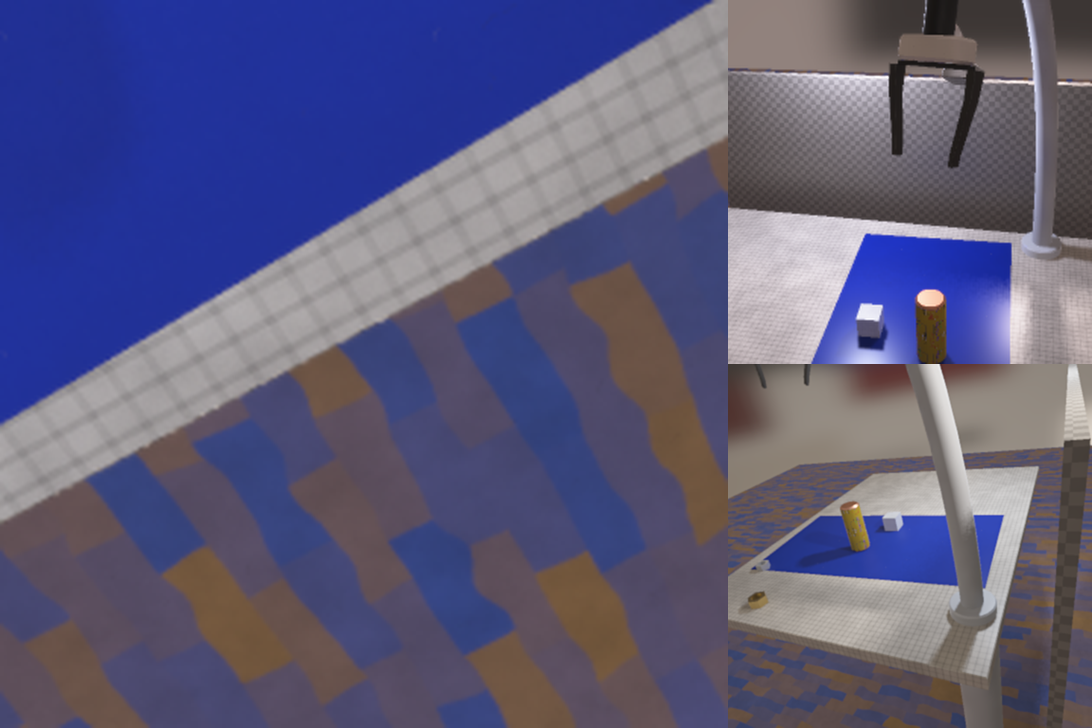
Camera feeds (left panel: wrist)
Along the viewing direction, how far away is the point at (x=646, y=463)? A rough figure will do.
About 1.9 m.
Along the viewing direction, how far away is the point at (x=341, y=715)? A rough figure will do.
About 2.0 m.
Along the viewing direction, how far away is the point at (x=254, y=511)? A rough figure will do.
About 1.9 m.
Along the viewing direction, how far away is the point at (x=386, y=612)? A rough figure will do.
About 2.0 m.
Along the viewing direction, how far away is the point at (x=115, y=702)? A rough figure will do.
About 1.9 m.
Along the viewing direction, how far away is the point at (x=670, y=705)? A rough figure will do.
About 2.1 m.
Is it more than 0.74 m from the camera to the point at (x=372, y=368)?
Yes.
